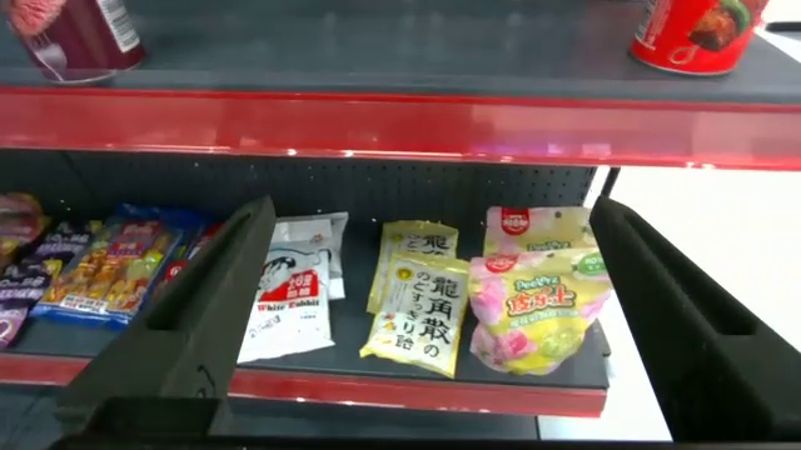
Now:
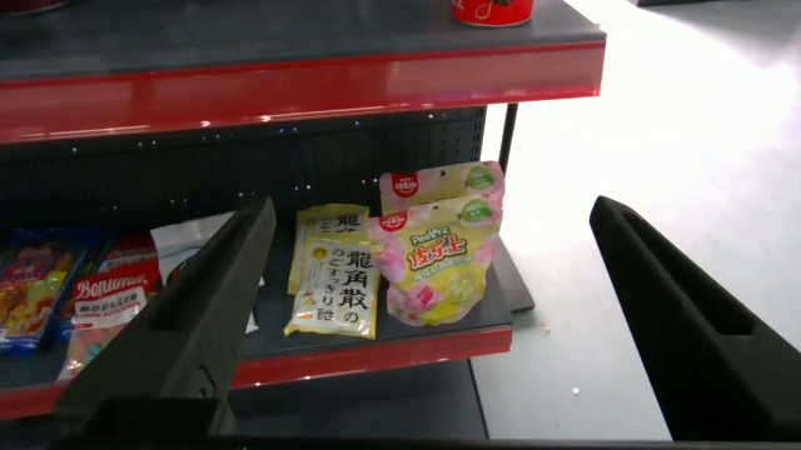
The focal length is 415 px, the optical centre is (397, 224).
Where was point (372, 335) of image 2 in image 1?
[451, 373]
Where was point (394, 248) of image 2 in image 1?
[495, 290]
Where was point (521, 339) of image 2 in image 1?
hidden
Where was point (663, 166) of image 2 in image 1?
[782, 221]
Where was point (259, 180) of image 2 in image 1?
[351, 188]
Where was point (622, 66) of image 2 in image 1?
hidden
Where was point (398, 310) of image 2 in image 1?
[483, 352]
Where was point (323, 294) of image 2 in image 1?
[405, 320]
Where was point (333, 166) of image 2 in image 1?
[428, 184]
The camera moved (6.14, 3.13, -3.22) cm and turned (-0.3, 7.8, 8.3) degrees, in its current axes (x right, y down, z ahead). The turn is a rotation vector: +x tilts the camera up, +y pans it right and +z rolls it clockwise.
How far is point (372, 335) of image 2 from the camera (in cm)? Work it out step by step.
In image 1: (451, 373)
Lens distortion: small
With the camera's turn undone = (451, 373) rotated by (0.3, -7.8, -8.3) degrees = (415, 364)
Shift in x = 415 − 372 = 43 px
Pixels from centre = 415 − 397 = 18 px
Depth = (focal length × move right − pixels from centre × move ahead) ÷ shift = (415 × 6.14 − 18 × (-3.22)) ÷ 43 = (2548.1 − (-57.96)) ÷ 43 = 2606.06 ÷ 43 = 60.6 cm
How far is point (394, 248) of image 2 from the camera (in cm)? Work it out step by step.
In image 1: (495, 290)
Lens distortion: small
With the camera's turn undone = (495, 290) rotated by (0.3, -7.8, -8.3) degrees = (445, 276)
Shift in x = 445 − 394 = 51 px
Pixels from centre = 445 − 397 = 48 px
Depth = (focal length × move right − pixels from centre × move ahead) ÷ shift = (415 × 6.14 − 48 × (-3.22)) ÷ 51 = (2548.1 − (-154.56)) ÷ 51 = 2702.66 ÷ 51 = 53.0 cm
